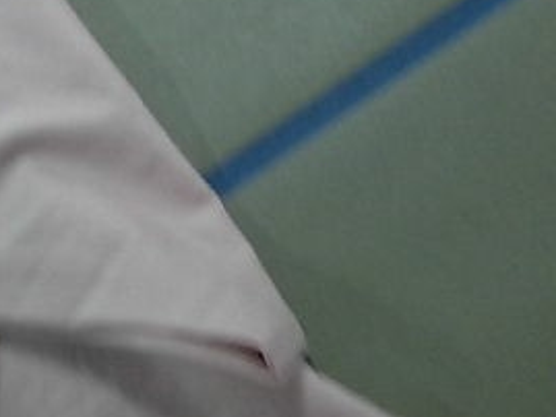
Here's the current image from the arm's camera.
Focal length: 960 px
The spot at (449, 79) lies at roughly 11 in from the camera.
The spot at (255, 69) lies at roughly 12 in from the camera.
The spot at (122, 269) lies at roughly 11 in from the camera.
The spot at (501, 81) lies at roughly 11 in from the camera.
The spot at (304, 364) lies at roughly 11 in from the camera.
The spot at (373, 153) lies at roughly 11 in from the camera.
